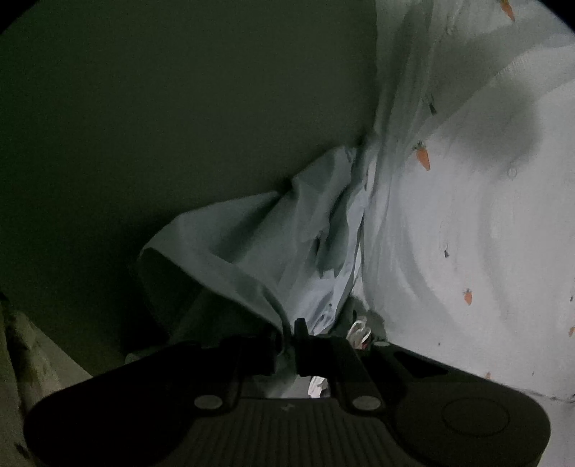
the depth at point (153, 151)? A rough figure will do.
15 cm
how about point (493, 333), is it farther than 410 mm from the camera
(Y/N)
Y
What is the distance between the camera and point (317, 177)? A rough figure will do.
38 cm
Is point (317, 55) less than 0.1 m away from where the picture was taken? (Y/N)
N
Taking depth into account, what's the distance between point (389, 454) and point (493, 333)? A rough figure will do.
85 cm
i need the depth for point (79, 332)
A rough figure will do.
13 cm
